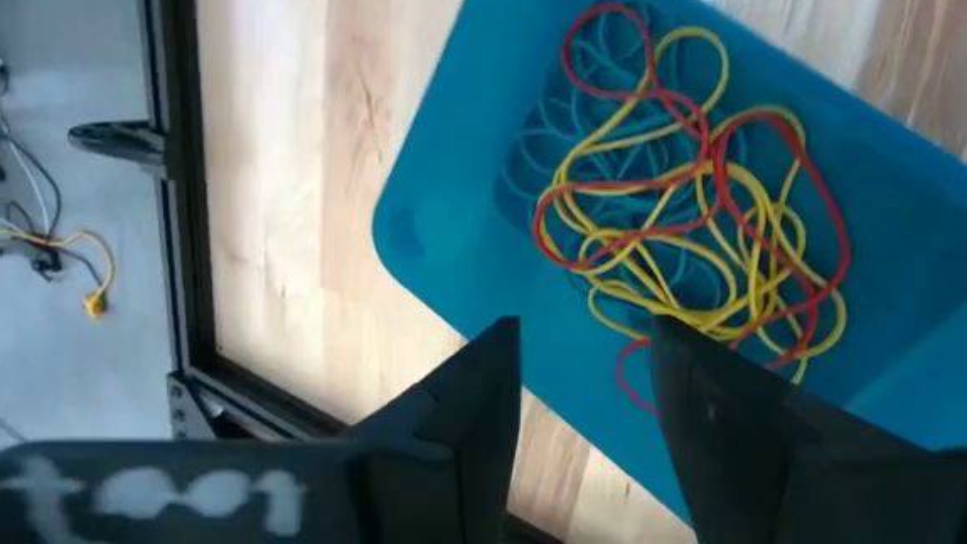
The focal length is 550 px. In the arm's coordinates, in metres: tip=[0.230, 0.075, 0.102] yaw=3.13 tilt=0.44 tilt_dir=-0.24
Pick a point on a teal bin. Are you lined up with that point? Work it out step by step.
Teal bin: pixel (952, 356)
Spot straight below the gripper: (685, 235)
Error right in the image ≈ 0.088 m
Error up in the image ≈ -0.037 m
Image right, in the arm's axes = (cos(yaw), sin(yaw)) = (cos(3.13), sin(3.13)) = (-1.000, 0.012)
Image up, in the arm's axes = (-sin(yaw), cos(yaw)) = (-0.012, -1.000)
Move = error right × image right + error up × image up = 0.088 × (-1.000, 0.012) + (-0.037) × (-0.012, -1.000) = (-0.088, 0.038) m
Goal = tip + move = (0.230, 0.075) + (-0.088, 0.038) = (0.142, 0.113) m
Distance to move = √((-0.088)² + 0.038²) = 0.096 m
Lined up (within 0.02 m)? 0.096 ≥ 0.02, so no
